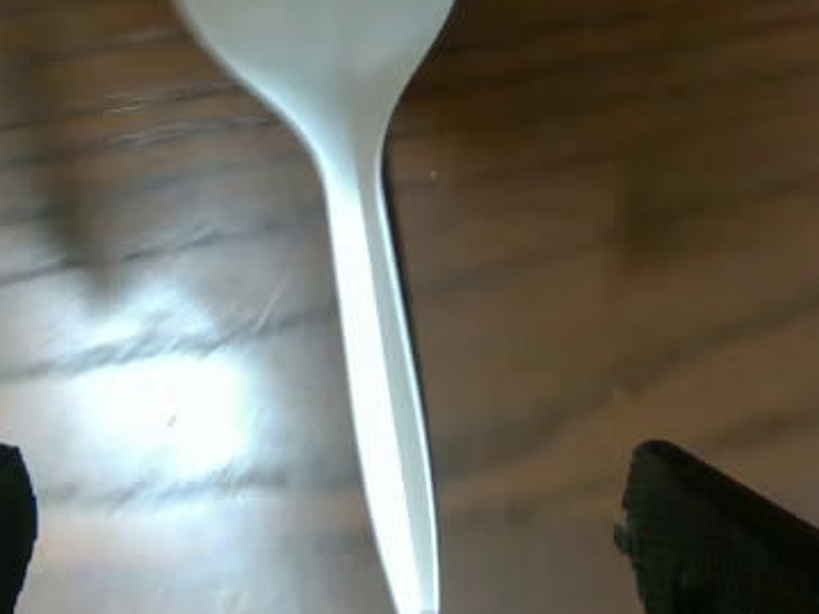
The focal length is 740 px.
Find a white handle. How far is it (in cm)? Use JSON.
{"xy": [391, 427], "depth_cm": 12.8}
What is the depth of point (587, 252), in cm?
11.6
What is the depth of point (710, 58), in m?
0.10
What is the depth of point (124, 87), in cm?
10.3
